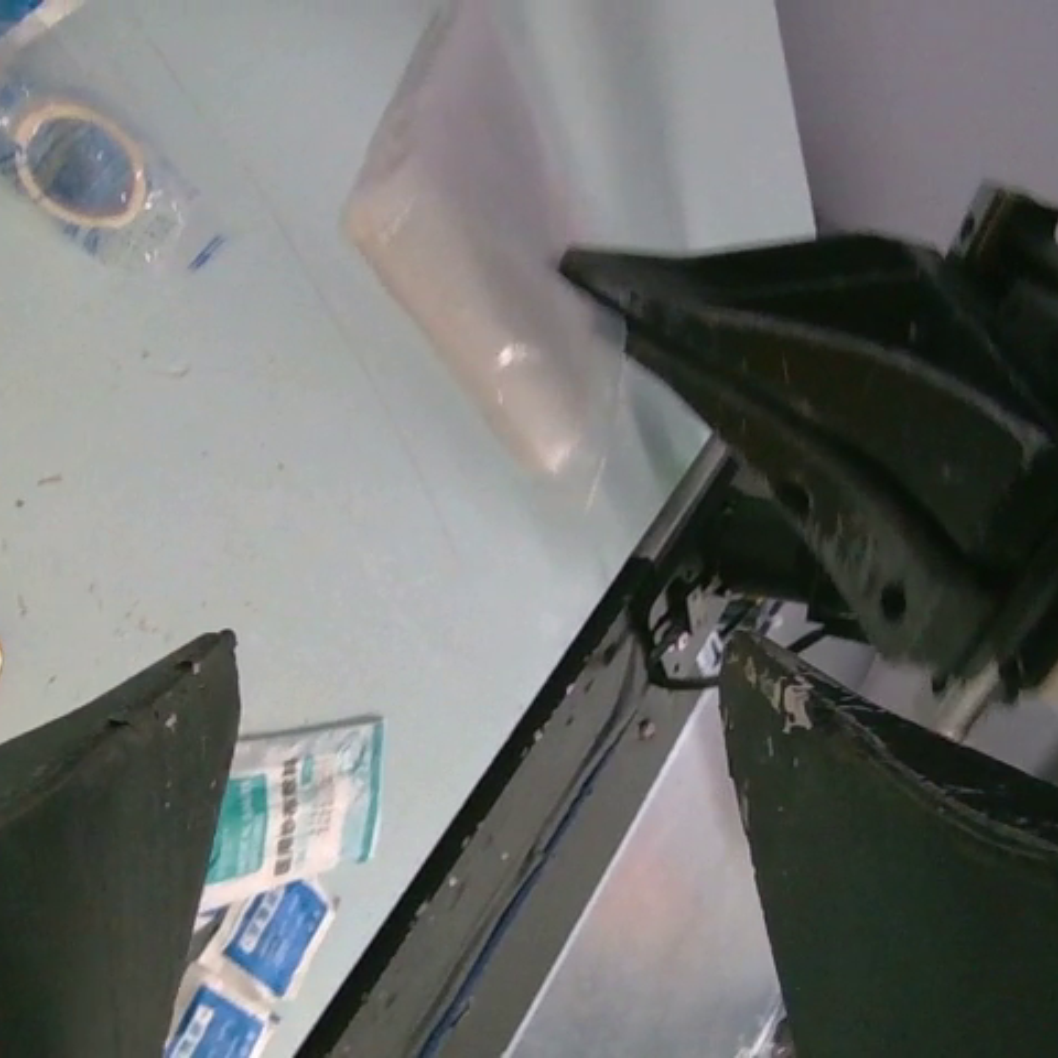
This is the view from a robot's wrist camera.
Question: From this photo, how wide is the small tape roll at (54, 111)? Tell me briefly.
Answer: To fit around the small tape roll at (54, 111), the fingers should spread 3.5 cm.

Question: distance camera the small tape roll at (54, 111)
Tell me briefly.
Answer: From the viewpoint of this photo, the small tape roll at (54, 111) is 26.4 cm away.

